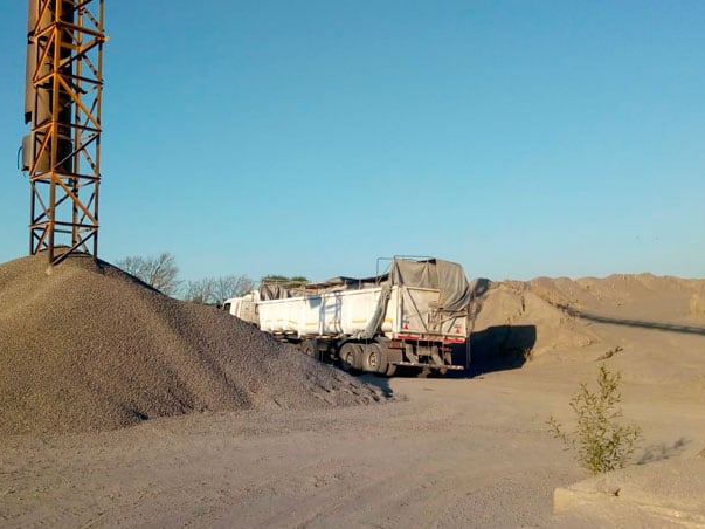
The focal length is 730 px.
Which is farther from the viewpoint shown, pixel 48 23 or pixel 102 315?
pixel 48 23

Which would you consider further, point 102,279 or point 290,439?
point 102,279

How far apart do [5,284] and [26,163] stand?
318cm

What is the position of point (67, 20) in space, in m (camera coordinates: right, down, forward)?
(-6.68, -5.71, 16.65)

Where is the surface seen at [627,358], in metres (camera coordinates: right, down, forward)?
(9.60, 3.30, 26.09)

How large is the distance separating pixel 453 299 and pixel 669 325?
12.5 m

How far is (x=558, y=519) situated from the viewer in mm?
6211

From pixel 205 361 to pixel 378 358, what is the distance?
35.1ft

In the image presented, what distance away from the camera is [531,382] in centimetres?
2445

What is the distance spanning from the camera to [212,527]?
6040 mm

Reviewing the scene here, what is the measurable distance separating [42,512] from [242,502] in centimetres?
181

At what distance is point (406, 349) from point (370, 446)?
13412mm

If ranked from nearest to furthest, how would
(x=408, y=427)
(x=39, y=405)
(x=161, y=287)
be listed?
(x=39, y=405) < (x=408, y=427) < (x=161, y=287)

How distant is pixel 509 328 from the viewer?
31.9m

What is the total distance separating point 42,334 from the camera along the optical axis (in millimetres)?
12326

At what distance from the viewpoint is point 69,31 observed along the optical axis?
16351mm

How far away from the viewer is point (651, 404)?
1839cm

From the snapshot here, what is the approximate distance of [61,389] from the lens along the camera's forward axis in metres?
11.2

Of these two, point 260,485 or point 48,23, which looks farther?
point 48,23

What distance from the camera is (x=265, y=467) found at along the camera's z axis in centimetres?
870

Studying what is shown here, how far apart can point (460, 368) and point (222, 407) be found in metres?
12.6

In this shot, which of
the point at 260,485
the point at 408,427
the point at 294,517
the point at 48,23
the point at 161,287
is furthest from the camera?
the point at 161,287

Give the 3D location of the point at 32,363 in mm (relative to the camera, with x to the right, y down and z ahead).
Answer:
(-5185, 1602, 11477)
